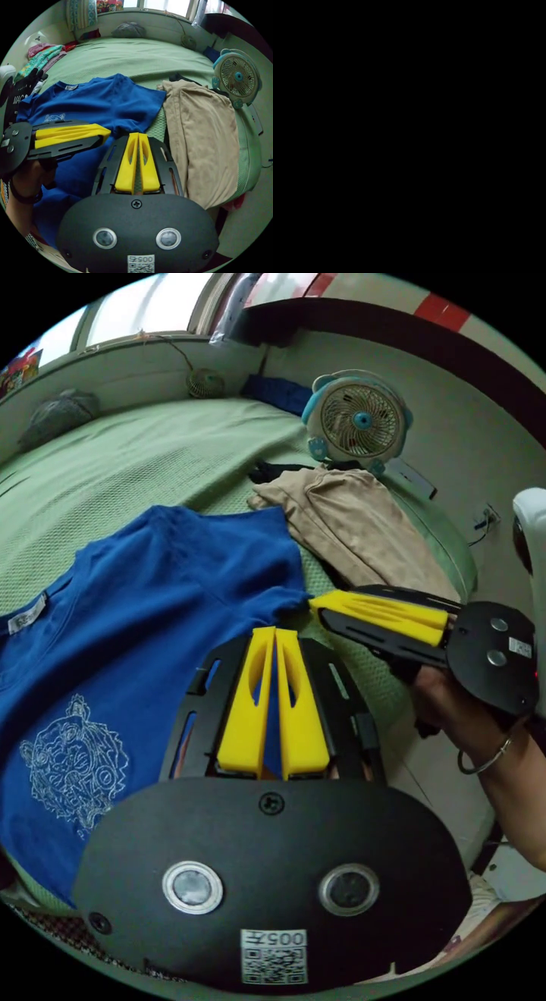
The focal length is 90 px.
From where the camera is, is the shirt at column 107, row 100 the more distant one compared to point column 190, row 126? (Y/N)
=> Y.
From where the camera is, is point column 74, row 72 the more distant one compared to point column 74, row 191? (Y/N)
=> Y.
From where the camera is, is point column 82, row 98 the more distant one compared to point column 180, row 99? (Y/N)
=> Y.
